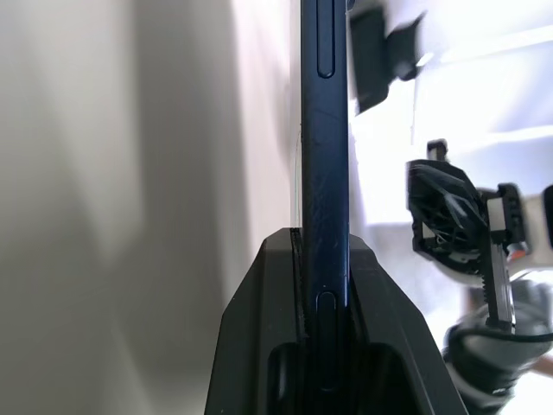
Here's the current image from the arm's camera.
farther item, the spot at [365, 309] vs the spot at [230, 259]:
the spot at [230, 259]
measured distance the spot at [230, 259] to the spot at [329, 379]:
84 mm
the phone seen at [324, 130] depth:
65 mm
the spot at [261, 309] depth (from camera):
64 mm
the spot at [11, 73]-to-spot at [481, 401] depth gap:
230 mm
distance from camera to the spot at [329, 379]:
62 mm
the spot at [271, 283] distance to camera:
70 mm
